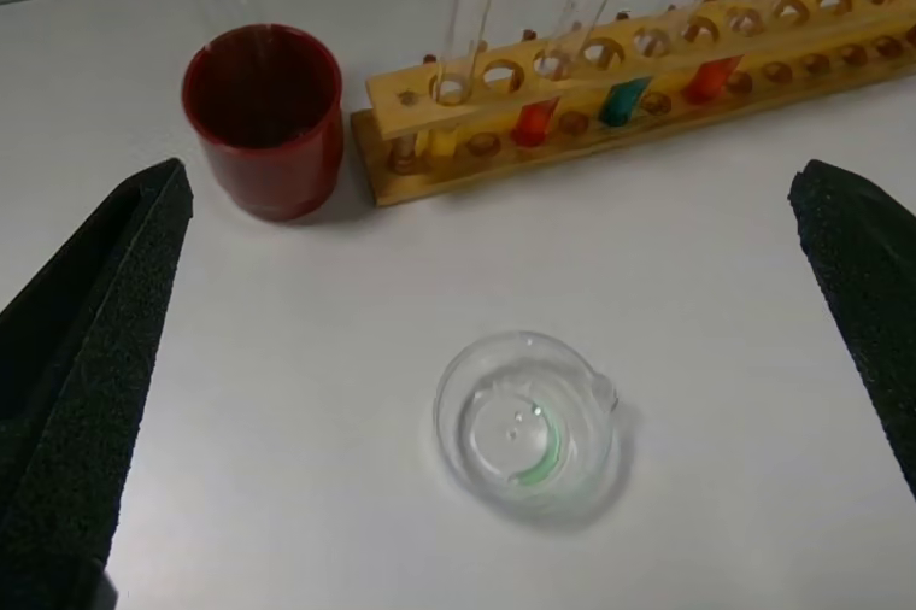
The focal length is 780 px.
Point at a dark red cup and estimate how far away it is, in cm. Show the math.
Pixel: (262, 77)
Edges: (258, 24), (267, 219)
Span in pixels = √((267 - 258)² + (219 - 24)²) = 195 px
True span ≈ 10.9 cm
Depth = focal length · true span / span in pixels = 780 · 10.9 / 195 = 43.6 cm
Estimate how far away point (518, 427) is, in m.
0.41
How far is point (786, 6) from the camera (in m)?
0.45
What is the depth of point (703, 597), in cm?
38.3
